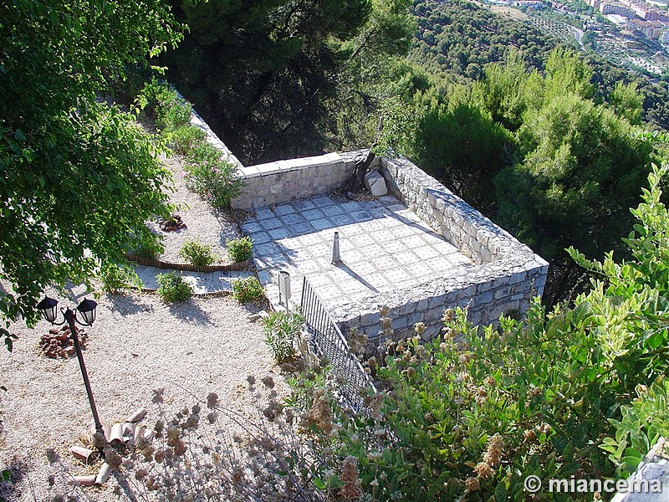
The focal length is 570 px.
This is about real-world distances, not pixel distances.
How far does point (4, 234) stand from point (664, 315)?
4085 millimetres

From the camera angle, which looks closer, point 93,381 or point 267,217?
point 93,381

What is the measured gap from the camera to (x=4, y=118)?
3836 millimetres

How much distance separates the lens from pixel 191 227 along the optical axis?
27.0 ft

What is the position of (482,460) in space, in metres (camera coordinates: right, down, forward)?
(0.87, 1.23, 3.36)

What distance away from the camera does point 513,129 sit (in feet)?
43.5

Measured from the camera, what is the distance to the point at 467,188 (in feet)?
42.0

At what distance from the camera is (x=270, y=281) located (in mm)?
7348

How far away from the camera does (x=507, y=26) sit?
106 ft

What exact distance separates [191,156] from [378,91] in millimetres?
6992

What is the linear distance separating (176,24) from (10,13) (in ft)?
4.97

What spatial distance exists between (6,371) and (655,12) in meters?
73.6

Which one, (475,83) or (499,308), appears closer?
(499,308)

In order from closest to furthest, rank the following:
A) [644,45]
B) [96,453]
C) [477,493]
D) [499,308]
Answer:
1. [477,493]
2. [96,453]
3. [499,308]
4. [644,45]

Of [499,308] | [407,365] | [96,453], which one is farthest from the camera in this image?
[499,308]

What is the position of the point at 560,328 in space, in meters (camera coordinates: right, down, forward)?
(1.39, 0.47, 3.50)

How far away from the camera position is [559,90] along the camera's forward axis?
12.3m

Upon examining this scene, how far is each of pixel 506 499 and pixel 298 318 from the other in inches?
132

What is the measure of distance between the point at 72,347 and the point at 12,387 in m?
0.69

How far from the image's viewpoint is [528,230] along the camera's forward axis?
1107cm

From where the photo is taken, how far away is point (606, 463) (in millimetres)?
3016

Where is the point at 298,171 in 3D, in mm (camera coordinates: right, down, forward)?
(-578, -1269, 9078)

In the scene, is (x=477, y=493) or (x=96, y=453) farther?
(x=96, y=453)
